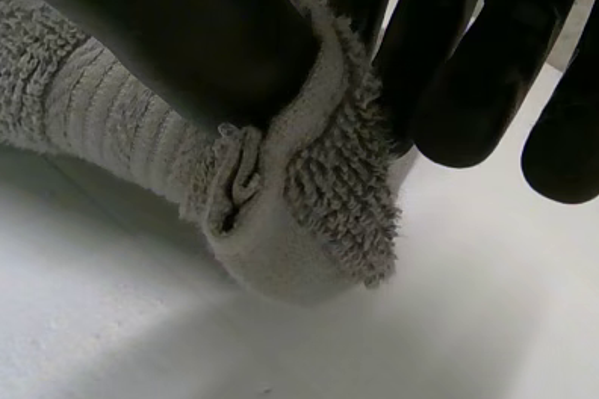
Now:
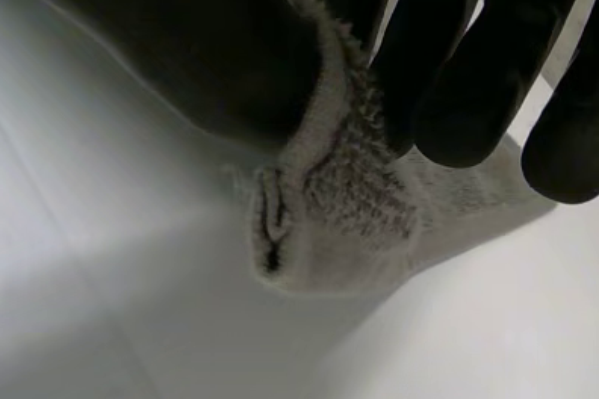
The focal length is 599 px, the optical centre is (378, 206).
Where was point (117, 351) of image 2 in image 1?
[250, 351]
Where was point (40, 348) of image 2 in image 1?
[171, 361]
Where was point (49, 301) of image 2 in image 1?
[164, 315]
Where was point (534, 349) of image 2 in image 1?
out of view
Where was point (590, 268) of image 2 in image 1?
out of view
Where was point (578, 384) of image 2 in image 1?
out of view
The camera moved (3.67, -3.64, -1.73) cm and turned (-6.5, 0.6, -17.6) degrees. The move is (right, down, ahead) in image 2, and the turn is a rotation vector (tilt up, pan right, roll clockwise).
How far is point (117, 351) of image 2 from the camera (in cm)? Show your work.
In image 1: (250, 351)
Lens distortion: small
Without the rotation = (250, 351) rotated by (6.5, -0.6, 17.6) degrees = (219, 237)
Parallax in y = 237 - 351 = -114 px
Pixels from centre = 237 - 206 = 31 px
Depth = (focal length · move down - pixels from centre · move ahead) / parallax = (599 · (-3.64) - 31 · (-1.73)) / (-114) = (-2180.36 - (-53.63)) / (-114) = -2126.73 / (-114) = 18.7 cm
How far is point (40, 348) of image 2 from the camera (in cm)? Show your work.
In image 1: (171, 361)
Lens distortion: small
Without the rotation = (171, 361) rotated by (6.5, -0.6, 17.6) degrees = (141, 223)
Parallax in y = 223 - 348 = -125 px
Pixels from centre = 223 - 206 = 17 px
Depth = (focal length · move down - pixels from centre · move ahead) / parallax = (599 · (-3.64) - 17 · (-1.73)) / (-125) = (-2180.36 - (-29.41)) / (-125) = -2150.95 / (-125) = 17.2 cm
